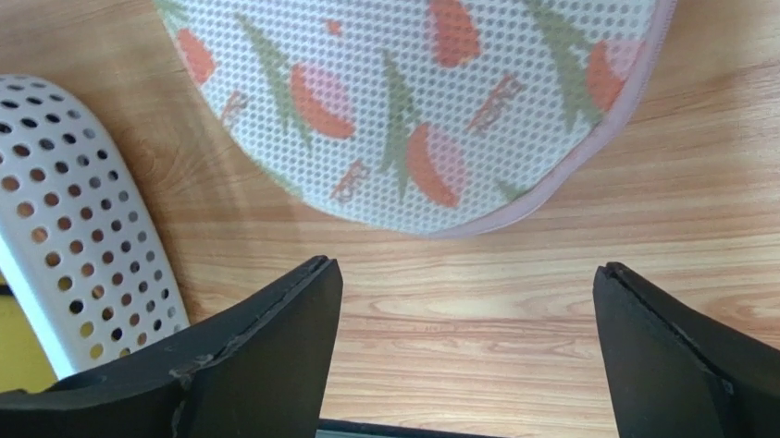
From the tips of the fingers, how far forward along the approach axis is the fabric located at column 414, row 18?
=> 3.0 inches.
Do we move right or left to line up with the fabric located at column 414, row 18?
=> Left.
